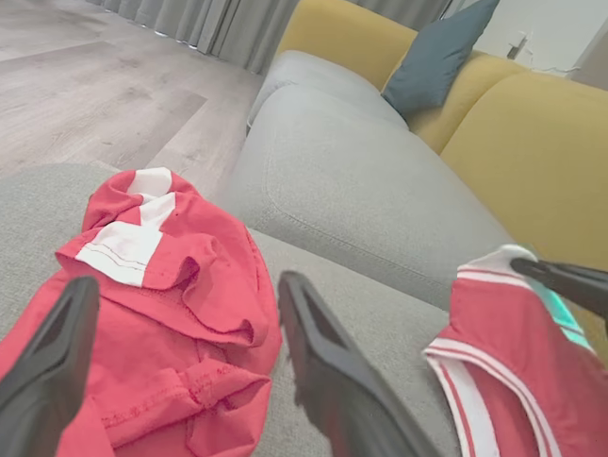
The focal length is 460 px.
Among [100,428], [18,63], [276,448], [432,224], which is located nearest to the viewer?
[100,428]

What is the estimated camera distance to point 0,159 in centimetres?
101.0

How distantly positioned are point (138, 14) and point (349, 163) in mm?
3212

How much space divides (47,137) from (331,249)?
988mm

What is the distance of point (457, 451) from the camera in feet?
1.030

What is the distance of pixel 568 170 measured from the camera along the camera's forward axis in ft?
3.545

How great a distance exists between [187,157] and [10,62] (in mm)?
814

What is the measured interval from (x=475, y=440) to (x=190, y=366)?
196mm

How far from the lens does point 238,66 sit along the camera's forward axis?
357.9 cm

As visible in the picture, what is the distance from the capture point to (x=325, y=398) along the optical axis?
0.080 meters

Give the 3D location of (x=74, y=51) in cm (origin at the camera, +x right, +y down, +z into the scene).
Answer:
(-107.9, -86.1, 205.5)

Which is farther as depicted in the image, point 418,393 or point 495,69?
point 495,69

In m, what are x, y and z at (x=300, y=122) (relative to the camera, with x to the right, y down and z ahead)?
(-0.012, -0.238, 1.077)

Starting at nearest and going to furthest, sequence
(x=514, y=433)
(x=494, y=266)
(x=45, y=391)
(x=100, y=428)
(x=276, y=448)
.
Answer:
1. (x=45, y=391)
2. (x=100, y=428)
3. (x=276, y=448)
4. (x=514, y=433)
5. (x=494, y=266)

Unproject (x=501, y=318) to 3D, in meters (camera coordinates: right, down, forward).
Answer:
(0.141, 0.067, 0.380)

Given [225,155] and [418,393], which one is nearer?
[418,393]

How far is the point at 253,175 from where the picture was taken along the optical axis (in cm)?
80.0

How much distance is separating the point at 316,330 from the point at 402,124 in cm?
179.7

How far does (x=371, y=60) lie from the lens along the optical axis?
2742 mm

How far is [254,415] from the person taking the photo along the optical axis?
0.206 meters

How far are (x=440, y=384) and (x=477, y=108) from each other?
4.602ft

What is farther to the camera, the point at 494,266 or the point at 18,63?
the point at 18,63

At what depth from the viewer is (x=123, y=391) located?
221 millimetres
